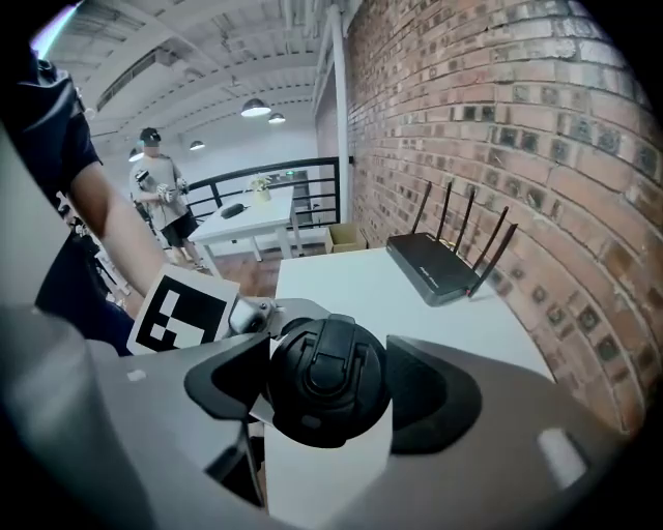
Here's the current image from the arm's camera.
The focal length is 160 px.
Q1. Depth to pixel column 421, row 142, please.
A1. around 50.8 cm

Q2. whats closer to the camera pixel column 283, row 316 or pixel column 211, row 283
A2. pixel column 211, row 283

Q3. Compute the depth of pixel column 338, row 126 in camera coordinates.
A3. around 106.8 cm

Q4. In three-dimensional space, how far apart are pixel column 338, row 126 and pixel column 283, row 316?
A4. around 149.3 cm

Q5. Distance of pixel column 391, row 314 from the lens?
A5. around 31.5 cm

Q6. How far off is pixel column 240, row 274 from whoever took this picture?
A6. around 152.7 cm

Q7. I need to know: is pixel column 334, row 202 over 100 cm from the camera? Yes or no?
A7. yes

